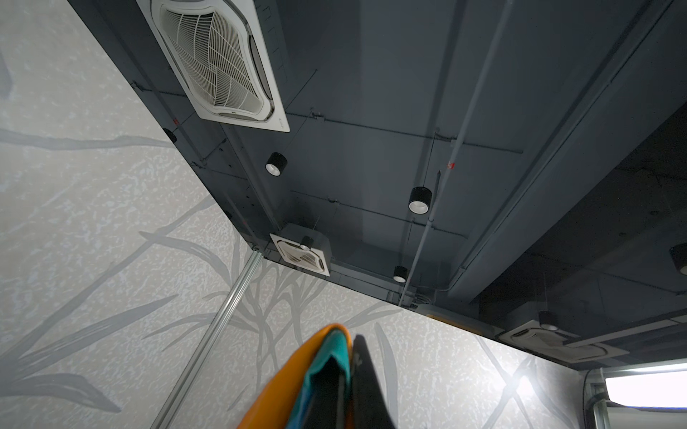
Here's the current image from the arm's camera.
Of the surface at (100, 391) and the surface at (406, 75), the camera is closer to the surface at (100, 391).
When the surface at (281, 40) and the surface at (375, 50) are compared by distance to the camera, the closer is the surface at (281, 40).
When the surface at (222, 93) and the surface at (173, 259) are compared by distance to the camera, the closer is the surface at (173, 259).
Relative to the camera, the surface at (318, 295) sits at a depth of 2.7 ft.
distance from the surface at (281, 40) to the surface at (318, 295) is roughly 5.7 ft
